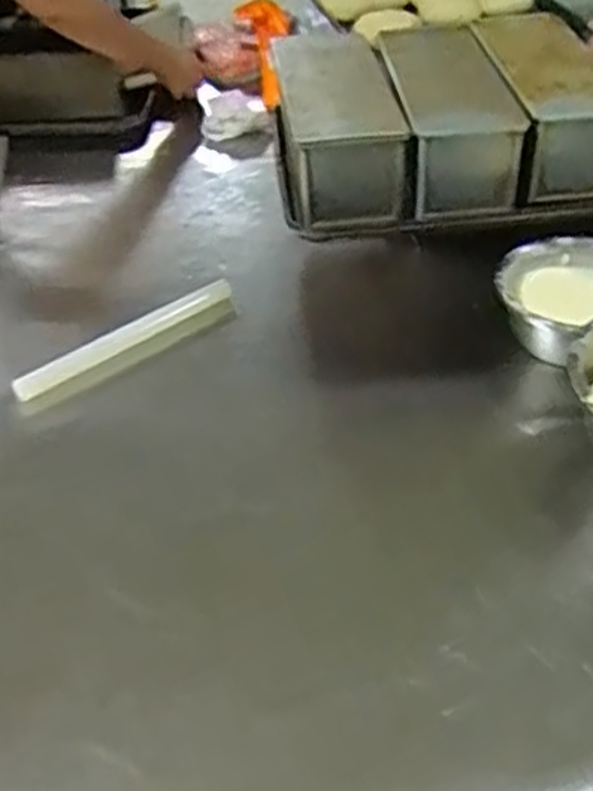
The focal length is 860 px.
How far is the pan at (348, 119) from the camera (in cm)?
115.2
